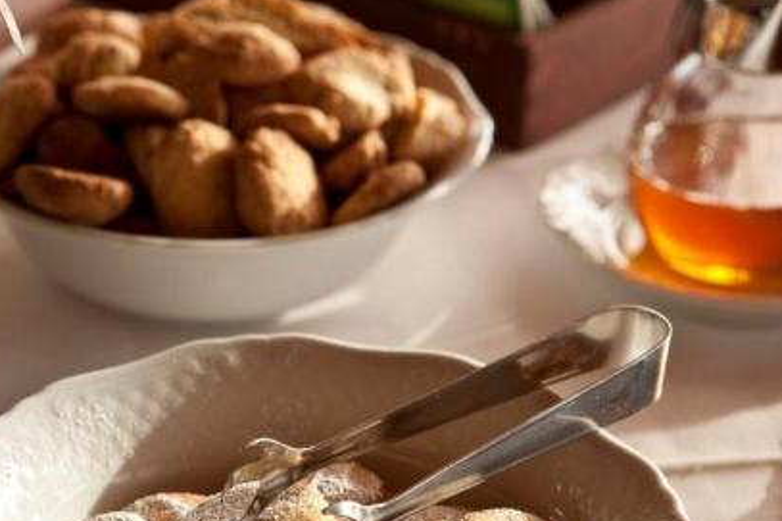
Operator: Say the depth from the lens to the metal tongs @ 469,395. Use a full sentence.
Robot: The metal tongs @ 469,395 lie at roughly 29.8 inches from the camera.
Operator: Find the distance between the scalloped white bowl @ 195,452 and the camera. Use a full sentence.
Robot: The depth at the scalloped white bowl @ 195,452 is 31.5 inches.
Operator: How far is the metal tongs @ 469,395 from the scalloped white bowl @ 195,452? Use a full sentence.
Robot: A straight line from the metal tongs @ 469,395 to the scalloped white bowl @ 195,452 would be 3.9 inches long.
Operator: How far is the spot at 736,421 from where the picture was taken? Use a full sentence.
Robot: The spot at 736,421 has a depth from the camera of 34.3 inches.
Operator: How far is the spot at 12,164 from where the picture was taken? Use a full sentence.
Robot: Relative to the camera, the spot at 12,164 sits at a depth of 37.2 inches.
